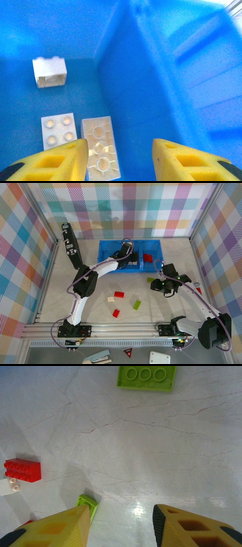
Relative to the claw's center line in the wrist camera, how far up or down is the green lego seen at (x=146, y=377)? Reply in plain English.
In the tool frame, the up-or-down offset from the tool line to the green lego seen at (x=146, y=377) is 8.0cm up.
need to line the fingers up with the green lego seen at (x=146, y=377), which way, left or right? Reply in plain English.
In this image, the green lego seen at (x=146, y=377) sits on the gripper's right.
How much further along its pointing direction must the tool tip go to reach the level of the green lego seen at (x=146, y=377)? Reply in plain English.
Measured along the approach axis, the fingertips are short of the green lego seen at (x=146, y=377) by 12.1cm.
